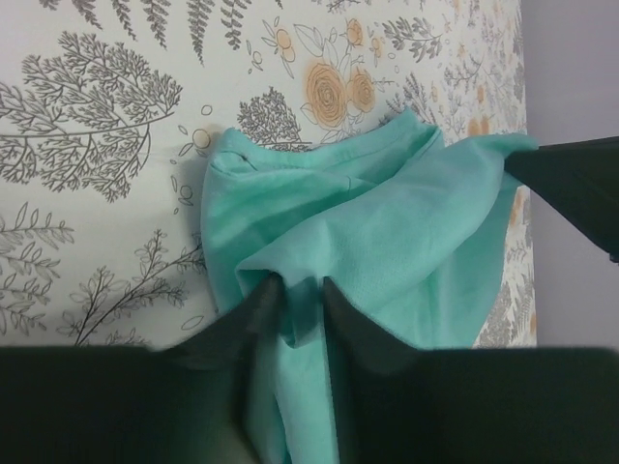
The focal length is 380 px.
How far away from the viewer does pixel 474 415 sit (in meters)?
0.029

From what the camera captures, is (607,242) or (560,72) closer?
(607,242)

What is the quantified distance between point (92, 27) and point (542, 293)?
78.6 cm

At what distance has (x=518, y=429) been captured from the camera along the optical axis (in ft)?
0.095

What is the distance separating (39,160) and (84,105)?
26 mm

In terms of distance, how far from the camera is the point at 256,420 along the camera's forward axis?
68mm

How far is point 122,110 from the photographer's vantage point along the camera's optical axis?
0.476 ft

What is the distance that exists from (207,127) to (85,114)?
52 mm

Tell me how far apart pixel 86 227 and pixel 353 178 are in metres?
0.149

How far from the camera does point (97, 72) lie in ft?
0.454

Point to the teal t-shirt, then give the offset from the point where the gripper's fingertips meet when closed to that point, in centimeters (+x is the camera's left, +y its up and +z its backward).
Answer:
[388, 222], offset (-4.3, 2.4, -3.3)

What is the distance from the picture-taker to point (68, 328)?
133 millimetres

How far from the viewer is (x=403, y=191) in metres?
0.201

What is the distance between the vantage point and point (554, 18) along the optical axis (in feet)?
1.845

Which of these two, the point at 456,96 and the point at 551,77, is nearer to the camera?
the point at 456,96

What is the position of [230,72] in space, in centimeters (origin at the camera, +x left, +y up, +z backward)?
(3.4, 7.8, -18.2)

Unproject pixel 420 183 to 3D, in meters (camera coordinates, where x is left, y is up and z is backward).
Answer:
(-0.067, 0.030, -0.214)

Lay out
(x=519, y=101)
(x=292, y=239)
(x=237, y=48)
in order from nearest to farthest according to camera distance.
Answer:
1. (x=292, y=239)
2. (x=237, y=48)
3. (x=519, y=101)
